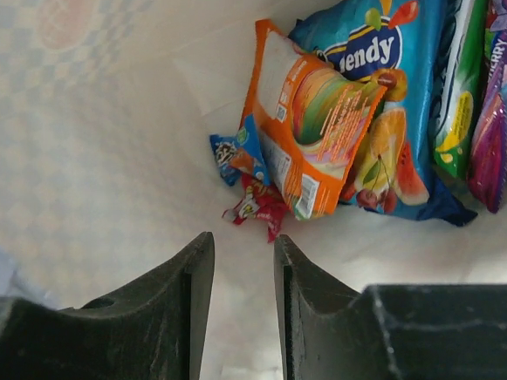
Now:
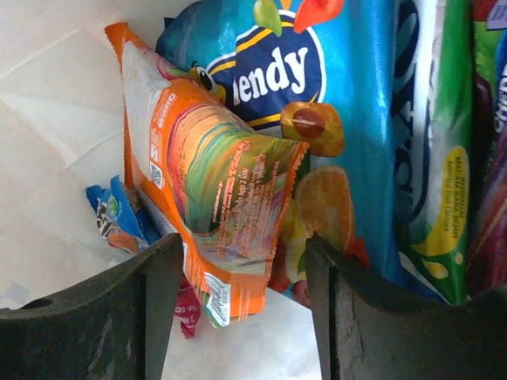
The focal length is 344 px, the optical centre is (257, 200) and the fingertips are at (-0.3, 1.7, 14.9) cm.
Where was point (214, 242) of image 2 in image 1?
[316, 149]
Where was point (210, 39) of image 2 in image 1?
[330, 33]
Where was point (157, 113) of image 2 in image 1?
[291, 72]
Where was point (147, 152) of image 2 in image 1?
[277, 98]
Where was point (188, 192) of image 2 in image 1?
[305, 118]
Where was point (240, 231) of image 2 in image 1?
[335, 141]
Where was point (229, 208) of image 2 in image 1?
[333, 124]
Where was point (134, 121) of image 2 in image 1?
[269, 81]
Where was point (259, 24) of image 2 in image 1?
[367, 24]
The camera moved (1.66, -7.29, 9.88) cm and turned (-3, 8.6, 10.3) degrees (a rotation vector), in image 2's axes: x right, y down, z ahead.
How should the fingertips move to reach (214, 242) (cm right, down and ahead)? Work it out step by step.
Match in image 1: (316, 149)
Lens distortion: small
Corrected for the turn = (316, 149) rotated by (3, -8.6, -10.3) degrees = (253, 126)
Disparity in y = 126 - 242 = -116 px
Pixels from centre = 126 - 200 = -74 px
Depth = (focal length * move down - pixels from centre * move ahead) / disparity = (344 * (-7.29) - (-74) * 9.88) / (-116) = (-2507.76 - (-731.12)) / (-116) = -1776.64 / (-116) = 15.3 cm
Right of the camera = (x - centre x) * depth / focal length = (214 - 257) * 15.3 / 344 = -1.9 cm
Down from the camera = (y - centre y) * depth / focal length = (242 - 200) * 15.3 / 344 = 1.9 cm
Offset = (right, down, depth) - fingertips = (-1.9, 1.9, 15.3) - (-0.3, 1.7, 14.9) = (-1.6, 0.2, 0.4) cm
Between the fingers? yes
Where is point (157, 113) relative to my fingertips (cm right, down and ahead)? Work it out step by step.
Match in image 1: (291, 72)
Lens distortion: small
Corrected for the turn = (291, 72) rotated by (3, -8.6, -10.3) degrees = (214, 51)
Disparity in y = 51 - 113 = -62 px
Pixels from centre = 51 - 200 = -149 px
Depth = (focal length * move down - pixels from centre * move ahead) / disparity = (344 * (-7.29) - (-149) * 9.88) / (-62) = (-2507.76 - (-1472.12)) / (-62) = -1035.64 / (-62) = 16.7 cm
Right of the camera = (x - centre x) * depth / focal length = (157 - 257) * 16.7 / 344 = -4.9 cm
Down from the camera = (y - centre y) * depth / focal length = (113 - 200) * 16.7 / 344 = -4.2 cm
Offset = (right, down, depth) - fingertips = (-4.9, -4.2, 16.7) - (-0.3, 1.7, 14.9) = (-4.6, -5.9, 1.8) cm
Between the fingers? no
